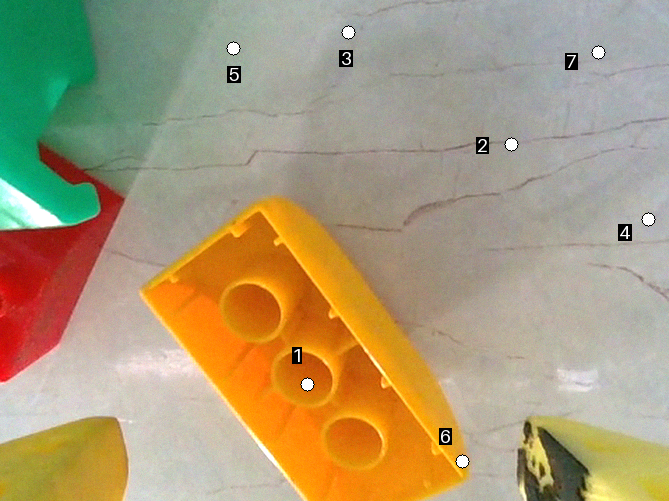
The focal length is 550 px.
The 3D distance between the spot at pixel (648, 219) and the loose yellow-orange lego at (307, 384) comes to 7 cm.
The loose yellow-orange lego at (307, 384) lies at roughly 10 cm from the camera.
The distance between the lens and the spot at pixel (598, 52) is 10 cm.
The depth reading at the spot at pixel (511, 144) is 10 cm.
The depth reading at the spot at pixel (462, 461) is 10 cm.
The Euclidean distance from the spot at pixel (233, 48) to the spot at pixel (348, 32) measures 2 cm.
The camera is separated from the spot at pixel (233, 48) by 11 cm.
